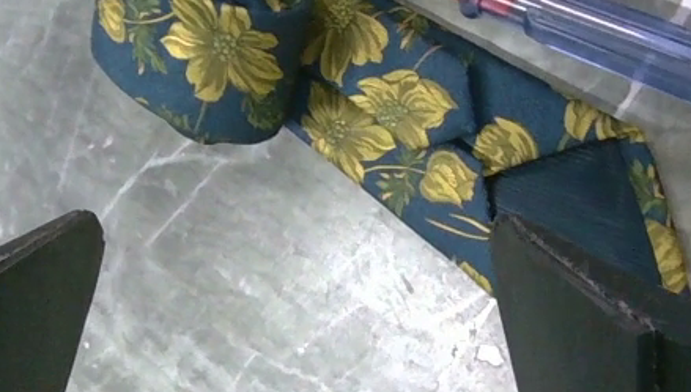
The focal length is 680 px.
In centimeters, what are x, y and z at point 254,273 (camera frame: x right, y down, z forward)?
(-3.8, 3.1, 28.4)

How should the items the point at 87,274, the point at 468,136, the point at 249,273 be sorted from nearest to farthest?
1. the point at 87,274
2. the point at 468,136
3. the point at 249,273

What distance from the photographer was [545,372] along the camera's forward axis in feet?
0.389

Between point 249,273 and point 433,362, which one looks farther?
point 249,273

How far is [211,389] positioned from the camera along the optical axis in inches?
11.72

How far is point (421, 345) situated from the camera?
0.245 meters

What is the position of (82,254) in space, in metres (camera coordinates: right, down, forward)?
(-0.054, 0.012, 0.139)

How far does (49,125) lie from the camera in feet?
1.162

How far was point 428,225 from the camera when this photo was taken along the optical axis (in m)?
0.233

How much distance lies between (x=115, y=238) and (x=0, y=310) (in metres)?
0.232

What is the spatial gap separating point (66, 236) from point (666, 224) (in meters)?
0.159

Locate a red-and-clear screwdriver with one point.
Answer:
(570, 19)

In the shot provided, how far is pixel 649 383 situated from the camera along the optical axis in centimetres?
8.2

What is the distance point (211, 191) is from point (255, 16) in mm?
104

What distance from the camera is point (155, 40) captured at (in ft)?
0.744

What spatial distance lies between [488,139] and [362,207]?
0.191ft

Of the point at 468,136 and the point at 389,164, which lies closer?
the point at 468,136

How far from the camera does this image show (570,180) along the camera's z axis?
207 mm
